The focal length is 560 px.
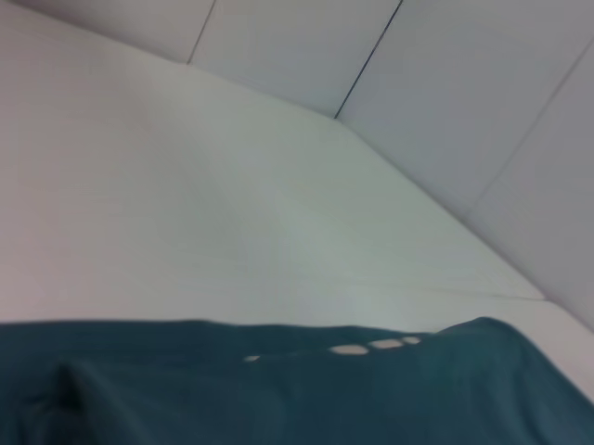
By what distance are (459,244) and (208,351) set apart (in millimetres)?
627

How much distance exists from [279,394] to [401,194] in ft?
2.213

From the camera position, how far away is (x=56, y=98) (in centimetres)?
58.3

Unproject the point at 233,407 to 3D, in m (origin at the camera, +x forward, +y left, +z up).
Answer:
(0.321, 0.032, -0.103)

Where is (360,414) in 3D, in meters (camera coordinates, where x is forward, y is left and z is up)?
(0.371, -0.045, -0.123)

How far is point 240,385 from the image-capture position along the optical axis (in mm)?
341

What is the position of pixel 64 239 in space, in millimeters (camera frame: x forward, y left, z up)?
(386, 153, -9)

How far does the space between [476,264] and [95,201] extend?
585 mm

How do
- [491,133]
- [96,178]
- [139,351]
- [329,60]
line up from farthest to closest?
[329,60] → [491,133] → [96,178] → [139,351]

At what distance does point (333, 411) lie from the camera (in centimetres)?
36.0

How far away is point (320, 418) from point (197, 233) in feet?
0.664

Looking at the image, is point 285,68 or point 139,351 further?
point 285,68

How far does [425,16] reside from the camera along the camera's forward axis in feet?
3.693

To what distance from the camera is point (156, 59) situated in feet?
3.010

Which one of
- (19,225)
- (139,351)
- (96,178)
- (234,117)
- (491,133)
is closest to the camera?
(139,351)

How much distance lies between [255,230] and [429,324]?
0.197 metres

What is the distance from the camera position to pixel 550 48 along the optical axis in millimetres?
943

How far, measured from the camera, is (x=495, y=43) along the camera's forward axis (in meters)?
1.017

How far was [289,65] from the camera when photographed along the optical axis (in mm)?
1108

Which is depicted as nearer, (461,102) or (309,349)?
(309,349)

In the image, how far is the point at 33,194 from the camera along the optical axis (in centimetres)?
41.5

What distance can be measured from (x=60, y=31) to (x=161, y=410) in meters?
0.671

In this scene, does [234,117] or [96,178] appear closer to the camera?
[96,178]
